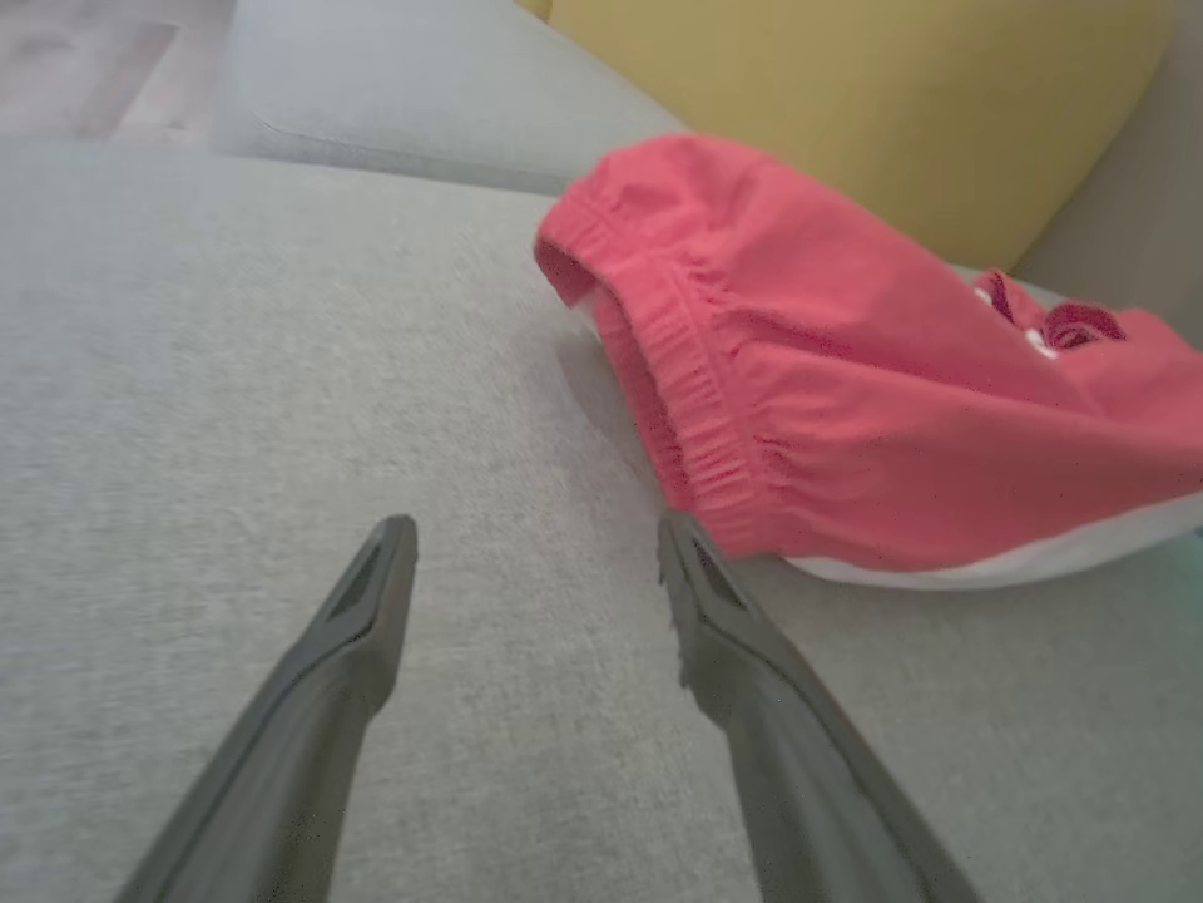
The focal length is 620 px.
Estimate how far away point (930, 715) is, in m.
0.166
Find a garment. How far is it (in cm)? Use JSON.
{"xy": [857, 413], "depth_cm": 14.2}
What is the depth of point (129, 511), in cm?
14.5
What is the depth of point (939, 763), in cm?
15.7
